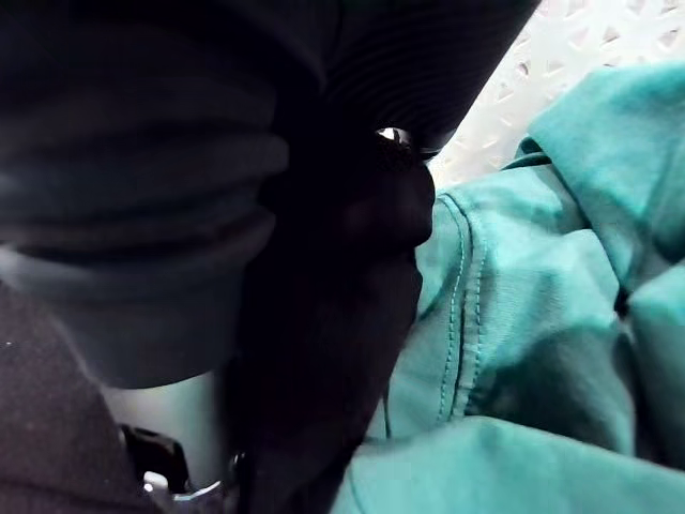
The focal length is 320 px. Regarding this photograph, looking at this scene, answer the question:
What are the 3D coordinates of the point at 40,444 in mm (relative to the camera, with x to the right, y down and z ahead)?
(-70, 41, 76)

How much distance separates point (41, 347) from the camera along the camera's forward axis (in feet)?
0.283

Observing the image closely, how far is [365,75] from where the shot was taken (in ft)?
0.193

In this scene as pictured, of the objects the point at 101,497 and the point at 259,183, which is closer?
the point at 259,183

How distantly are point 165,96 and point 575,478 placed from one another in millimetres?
92

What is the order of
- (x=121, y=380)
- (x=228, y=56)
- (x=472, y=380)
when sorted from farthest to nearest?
(x=472, y=380), (x=121, y=380), (x=228, y=56)

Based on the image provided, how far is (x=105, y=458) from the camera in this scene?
0.074 metres

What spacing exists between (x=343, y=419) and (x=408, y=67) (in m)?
0.073

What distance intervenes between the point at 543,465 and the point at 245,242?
7.2cm

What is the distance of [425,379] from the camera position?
88mm

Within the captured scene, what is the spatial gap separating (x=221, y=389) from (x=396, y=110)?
6.7cm

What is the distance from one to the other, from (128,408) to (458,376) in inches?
3.01

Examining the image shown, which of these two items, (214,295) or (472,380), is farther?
(472,380)

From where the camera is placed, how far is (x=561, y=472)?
0.206 feet

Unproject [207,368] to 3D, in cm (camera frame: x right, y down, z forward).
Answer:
(-2.4, 1.9, 6.3)

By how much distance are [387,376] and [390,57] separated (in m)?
0.067

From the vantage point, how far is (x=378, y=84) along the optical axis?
0.062 m

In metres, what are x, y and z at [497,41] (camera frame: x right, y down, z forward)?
(0.031, -0.043, 0.060)

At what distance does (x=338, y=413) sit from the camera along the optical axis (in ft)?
0.237

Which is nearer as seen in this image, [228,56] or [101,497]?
[228,56]

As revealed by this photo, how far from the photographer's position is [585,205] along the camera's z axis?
0.103m

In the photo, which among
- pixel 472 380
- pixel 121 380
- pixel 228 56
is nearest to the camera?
pixel 228 56

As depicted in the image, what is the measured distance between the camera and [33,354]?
0.087m
